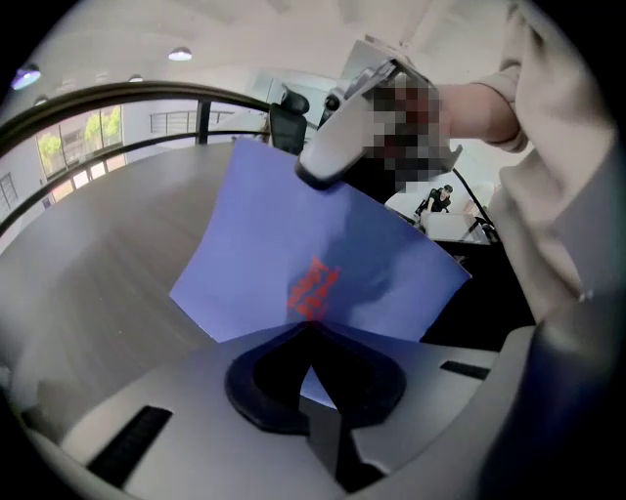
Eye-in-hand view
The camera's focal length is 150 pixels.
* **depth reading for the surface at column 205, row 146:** 0.466m.
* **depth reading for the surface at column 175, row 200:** 0.189m.
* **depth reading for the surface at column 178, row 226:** 0.158m.
